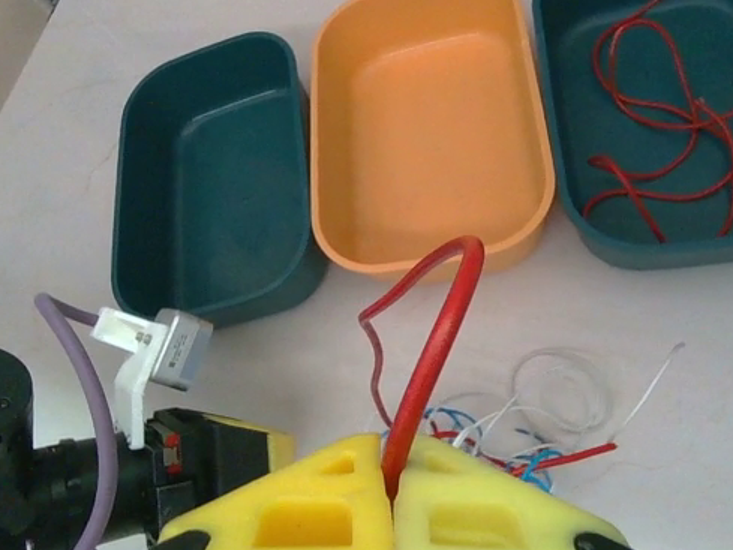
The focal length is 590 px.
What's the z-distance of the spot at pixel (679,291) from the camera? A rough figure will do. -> 37 cm
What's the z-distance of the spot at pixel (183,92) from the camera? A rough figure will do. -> 53 cm
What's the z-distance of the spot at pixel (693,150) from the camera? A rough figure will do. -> 40 cm
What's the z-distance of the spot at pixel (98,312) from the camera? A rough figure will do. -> 53 cm
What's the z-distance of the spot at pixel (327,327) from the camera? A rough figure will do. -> 45 cm
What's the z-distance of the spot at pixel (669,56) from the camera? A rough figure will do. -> 43 cm
